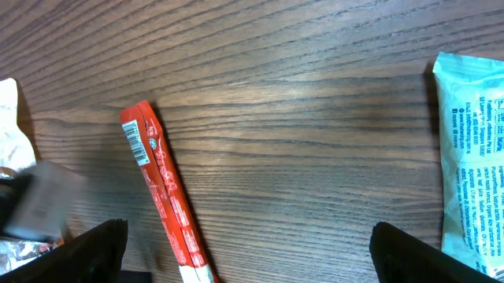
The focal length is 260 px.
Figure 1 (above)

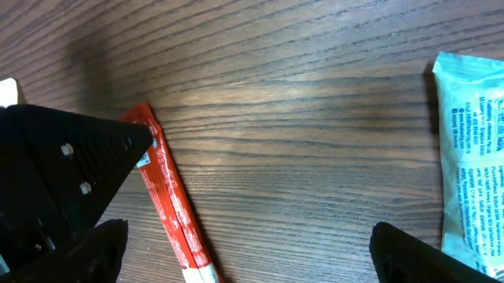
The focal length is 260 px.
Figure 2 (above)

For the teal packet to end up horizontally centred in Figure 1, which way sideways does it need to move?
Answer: left
